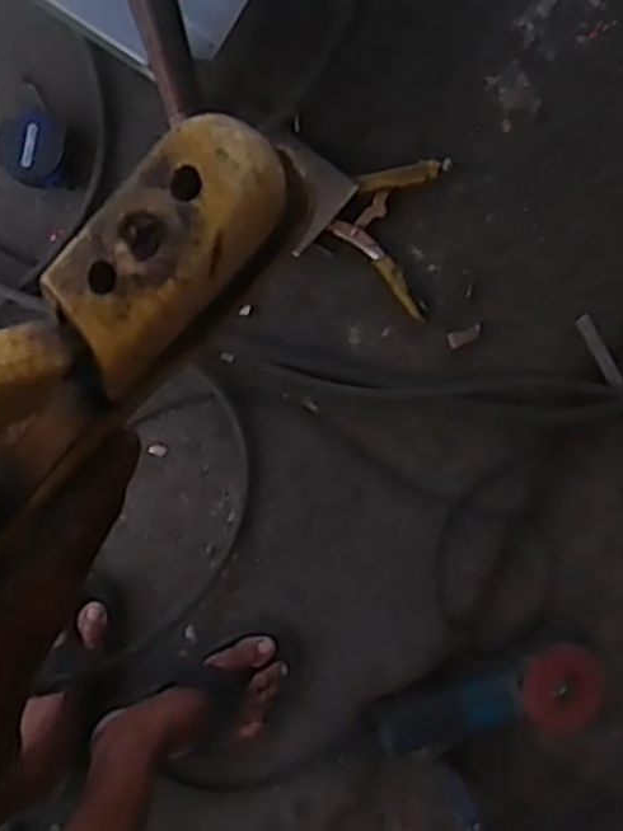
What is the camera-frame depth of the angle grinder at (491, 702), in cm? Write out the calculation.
Edges: (386, 751), (601, 670)
Physical span across the line of sight ≈ 28.4 cm
Span in pixels = √((601 - 386)² + (751 - 670)²) = 230 px
Focal length ≈ 860 px
Distance = focal length · physical span / span in pixels = 860 · 28.4 / 230 = 106.2 cm
